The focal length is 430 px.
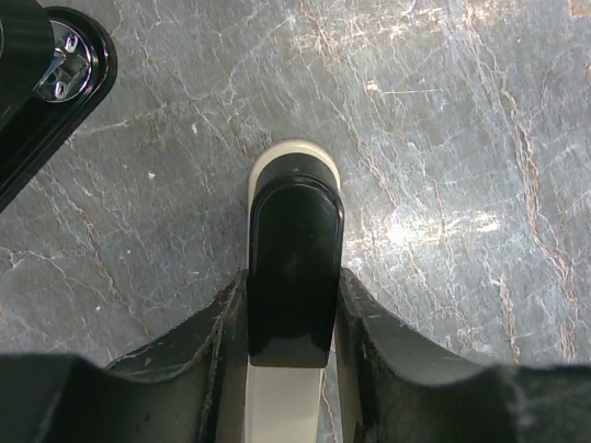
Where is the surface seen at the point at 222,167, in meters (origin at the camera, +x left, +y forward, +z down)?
(0.030, 0.177, -0.022)

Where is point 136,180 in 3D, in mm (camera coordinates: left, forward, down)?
(65, 176, -17)

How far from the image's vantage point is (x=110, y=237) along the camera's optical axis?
0.591ft

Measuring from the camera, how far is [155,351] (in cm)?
7.8

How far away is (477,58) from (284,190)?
114 millimetres

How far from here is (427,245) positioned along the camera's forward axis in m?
0.186

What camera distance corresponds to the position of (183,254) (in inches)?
7.20

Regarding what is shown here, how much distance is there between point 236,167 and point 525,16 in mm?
131

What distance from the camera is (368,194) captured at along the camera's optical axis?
18.1 centimetres

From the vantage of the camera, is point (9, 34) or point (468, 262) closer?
point (9, 34)

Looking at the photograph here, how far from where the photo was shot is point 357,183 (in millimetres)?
180

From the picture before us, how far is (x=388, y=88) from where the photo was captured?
0.569 ft

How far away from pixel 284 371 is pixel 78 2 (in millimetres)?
156

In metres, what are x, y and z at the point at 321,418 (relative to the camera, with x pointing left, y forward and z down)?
(-0.012, 0.195, 0.090)

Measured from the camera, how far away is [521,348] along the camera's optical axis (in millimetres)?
197

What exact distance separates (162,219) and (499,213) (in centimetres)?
14.4

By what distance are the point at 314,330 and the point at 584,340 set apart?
148 mm

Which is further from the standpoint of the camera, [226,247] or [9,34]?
[226,247]

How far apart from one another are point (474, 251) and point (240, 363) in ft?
0.476

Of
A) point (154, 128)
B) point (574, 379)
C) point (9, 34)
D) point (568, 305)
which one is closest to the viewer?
point (574, 379)

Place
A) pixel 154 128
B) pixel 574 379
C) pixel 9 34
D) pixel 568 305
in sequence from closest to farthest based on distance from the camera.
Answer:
pixel 574 379 → pixel 9 34 → pixel 154 128 → pixel 568 305

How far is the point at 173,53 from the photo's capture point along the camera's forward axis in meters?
0.168

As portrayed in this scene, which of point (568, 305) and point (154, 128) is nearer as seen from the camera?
point (154, 128)
